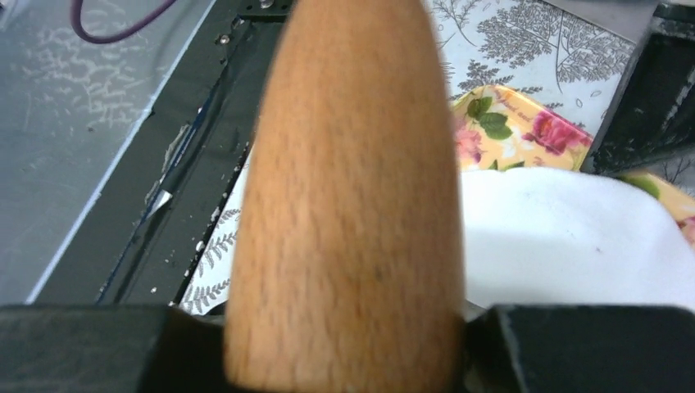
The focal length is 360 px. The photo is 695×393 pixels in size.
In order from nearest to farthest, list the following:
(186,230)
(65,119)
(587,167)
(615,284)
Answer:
(615,284)
(587,167)
(186,230)
(65,119)

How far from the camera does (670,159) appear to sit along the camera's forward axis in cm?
16.7

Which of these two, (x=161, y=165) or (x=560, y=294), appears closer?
(x=560, y=294)

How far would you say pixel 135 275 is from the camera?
0.845ft

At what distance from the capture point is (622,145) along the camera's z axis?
0.177 metres

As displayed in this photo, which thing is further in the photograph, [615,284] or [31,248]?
[31,248]

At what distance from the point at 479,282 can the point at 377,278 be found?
0.520ft

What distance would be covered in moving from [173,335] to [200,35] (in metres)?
0.389

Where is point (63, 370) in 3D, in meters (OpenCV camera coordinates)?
(-0.027, 0.016, 0.033)

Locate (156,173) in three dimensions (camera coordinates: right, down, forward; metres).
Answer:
(-0.160, -0.022, 0.290)

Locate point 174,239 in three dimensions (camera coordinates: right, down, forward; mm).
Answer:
(-132, 29, 262)

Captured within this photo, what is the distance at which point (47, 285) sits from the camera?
271 millimetres

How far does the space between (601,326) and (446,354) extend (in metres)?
0.021

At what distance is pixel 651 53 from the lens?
148 mm

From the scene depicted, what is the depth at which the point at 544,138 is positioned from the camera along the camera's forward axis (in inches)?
8.41

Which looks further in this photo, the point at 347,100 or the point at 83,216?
the point at 83,216

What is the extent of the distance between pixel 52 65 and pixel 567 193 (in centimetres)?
53.2

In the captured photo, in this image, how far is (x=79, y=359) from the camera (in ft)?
0.107

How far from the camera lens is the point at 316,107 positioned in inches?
2.07

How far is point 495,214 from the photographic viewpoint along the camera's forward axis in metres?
0.198

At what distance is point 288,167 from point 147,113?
33.6 cm

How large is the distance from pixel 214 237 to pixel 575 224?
0.227 metres

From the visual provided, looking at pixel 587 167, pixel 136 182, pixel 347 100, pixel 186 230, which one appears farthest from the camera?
pixel 136 182
